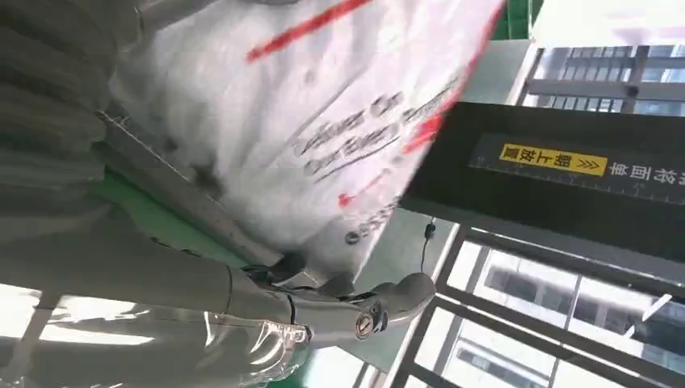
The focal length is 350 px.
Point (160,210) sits 0.216 m from the camera.
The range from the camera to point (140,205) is 0.204 m.
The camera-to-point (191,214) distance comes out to 0.227 m.
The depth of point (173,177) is 0.207 m.
